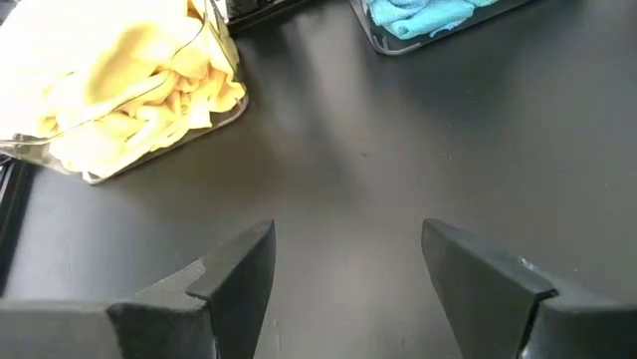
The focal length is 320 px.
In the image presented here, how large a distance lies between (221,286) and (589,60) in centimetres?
35.7

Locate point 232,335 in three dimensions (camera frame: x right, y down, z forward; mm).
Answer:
(-19, 33, 69)

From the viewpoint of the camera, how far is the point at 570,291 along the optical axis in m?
0.061

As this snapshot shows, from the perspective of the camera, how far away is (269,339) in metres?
0.248

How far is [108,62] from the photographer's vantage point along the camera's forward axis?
0.933 ft

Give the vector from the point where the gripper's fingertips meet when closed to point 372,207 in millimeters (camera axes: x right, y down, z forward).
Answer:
(34, 2, 164)

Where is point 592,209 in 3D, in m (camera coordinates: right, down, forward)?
(0.192, 0.019, 0.226)

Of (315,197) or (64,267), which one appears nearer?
(315,197)

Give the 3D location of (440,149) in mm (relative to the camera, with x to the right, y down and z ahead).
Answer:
(104, -29, 281)

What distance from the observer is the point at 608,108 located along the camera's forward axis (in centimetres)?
25.5

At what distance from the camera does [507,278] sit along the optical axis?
0.215ft

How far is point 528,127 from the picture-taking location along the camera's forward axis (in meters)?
0.267

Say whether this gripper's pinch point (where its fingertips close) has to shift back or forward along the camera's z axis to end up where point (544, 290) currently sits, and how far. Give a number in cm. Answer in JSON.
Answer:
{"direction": "back", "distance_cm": 4.9}

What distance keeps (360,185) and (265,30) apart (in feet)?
0.898

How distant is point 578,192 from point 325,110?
22.6cm

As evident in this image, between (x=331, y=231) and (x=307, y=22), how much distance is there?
11.19 inches

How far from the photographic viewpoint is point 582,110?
261mm

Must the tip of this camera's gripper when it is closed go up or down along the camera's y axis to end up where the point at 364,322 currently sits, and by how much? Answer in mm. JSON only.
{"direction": "down", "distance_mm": 83}

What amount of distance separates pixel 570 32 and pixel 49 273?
1.894ft

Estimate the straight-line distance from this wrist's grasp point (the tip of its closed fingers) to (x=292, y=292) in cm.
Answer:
16.9

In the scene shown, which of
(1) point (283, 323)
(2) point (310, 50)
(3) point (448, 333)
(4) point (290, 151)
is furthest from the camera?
(2) point (310, 50)

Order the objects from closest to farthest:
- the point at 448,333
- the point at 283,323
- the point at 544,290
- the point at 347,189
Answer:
the point at 544,290 < the point at 448,333 < the point at 283,323 < the point at 347,189

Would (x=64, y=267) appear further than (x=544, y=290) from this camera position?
Yes

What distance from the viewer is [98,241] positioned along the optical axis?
1.126ft

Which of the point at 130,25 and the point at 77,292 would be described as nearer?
the point at 130,25

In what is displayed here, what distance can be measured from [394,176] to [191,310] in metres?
0.244

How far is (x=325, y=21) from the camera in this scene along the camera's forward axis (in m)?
0.402
